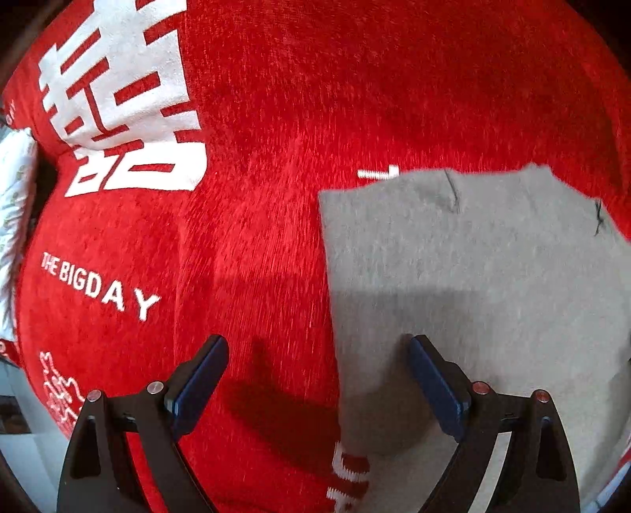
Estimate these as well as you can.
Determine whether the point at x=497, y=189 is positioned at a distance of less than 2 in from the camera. No
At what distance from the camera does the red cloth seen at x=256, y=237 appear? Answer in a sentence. Seen from the camera, the red cloth seen at x=256, y=237 lies at a depth of 7.0 in.
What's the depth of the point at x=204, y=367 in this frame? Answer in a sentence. In camera coordinates, the point at x=204, y=367 has a depth of 3.3 in.
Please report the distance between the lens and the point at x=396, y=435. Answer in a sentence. In camera coordinates, the point at x=396, y=435 has a depth of 3.8 in.
